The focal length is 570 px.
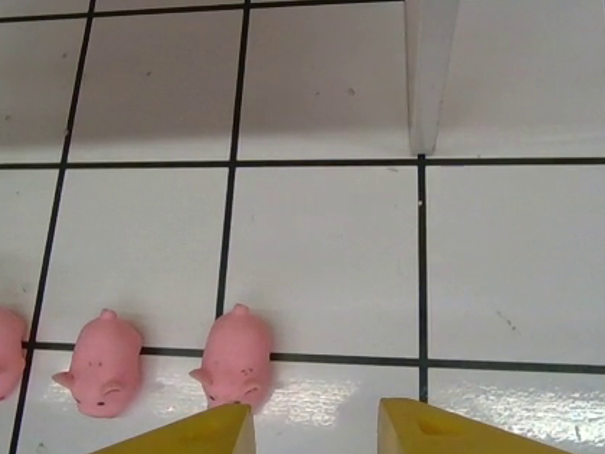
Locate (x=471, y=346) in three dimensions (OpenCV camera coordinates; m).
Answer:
(0.079, 0.055, 0.264)

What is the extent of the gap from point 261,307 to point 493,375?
4.46 inches

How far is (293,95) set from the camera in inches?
12.33

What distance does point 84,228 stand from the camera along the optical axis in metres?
0.310

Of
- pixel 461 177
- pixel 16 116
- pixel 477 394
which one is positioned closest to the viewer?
pixel 477 394

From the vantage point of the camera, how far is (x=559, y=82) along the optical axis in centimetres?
29.3

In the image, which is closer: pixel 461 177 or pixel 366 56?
pixel 461 177

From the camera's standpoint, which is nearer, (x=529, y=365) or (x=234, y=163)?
(x=529, y=365)

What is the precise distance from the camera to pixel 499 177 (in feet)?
0.931

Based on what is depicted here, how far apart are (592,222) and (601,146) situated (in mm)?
40

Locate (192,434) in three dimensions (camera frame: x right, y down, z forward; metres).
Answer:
(-0.015, 0.028, 0.078)

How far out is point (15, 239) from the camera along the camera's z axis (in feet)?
1.030

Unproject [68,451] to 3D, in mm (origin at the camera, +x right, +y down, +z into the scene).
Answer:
(-114, 110, 277)

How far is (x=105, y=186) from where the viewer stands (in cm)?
31.5

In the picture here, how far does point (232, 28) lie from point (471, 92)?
14.2 cm

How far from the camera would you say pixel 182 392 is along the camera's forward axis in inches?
10.92

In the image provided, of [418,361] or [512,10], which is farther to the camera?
[512,10]

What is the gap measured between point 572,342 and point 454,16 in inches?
6.34

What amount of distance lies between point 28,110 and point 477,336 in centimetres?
28.2

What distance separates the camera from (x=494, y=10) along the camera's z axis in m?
0.310

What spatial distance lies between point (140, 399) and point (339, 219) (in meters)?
0.133

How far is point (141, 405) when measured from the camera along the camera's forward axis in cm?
27.8

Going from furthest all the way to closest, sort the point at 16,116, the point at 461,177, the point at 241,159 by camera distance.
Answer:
1. the point at 16,116
2. the point at 241,159
3. the point at 461,177
